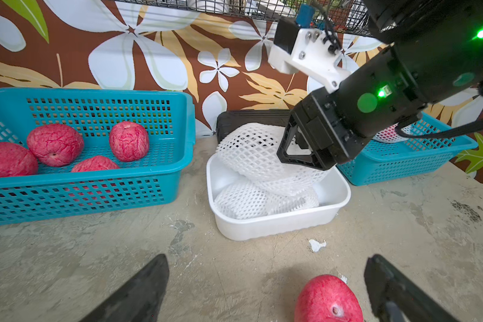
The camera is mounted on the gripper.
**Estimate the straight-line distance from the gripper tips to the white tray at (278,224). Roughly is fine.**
22 cm in a straight line.

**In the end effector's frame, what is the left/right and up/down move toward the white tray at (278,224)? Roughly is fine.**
Move 1 cm right and 14 cm down.

